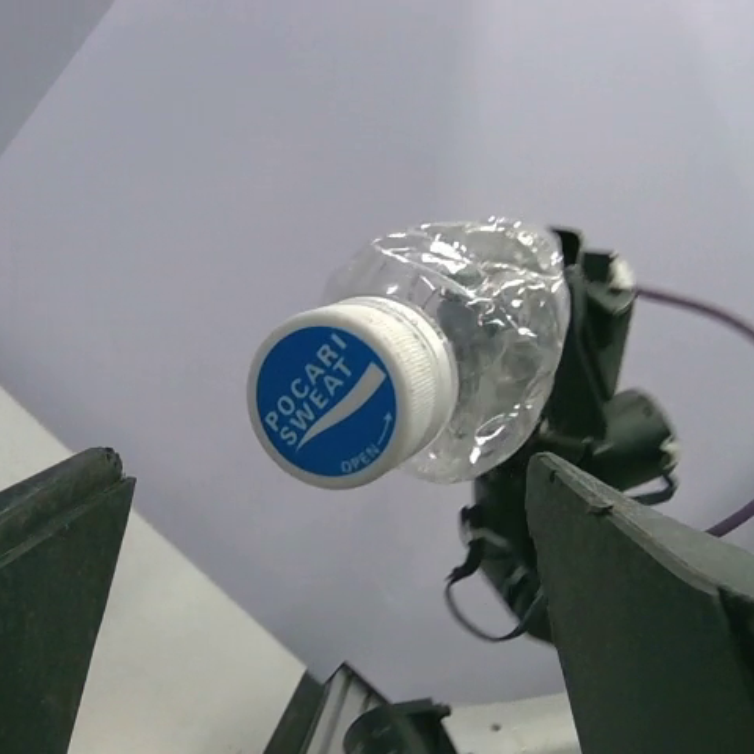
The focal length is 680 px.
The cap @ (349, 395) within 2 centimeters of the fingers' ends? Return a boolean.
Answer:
False
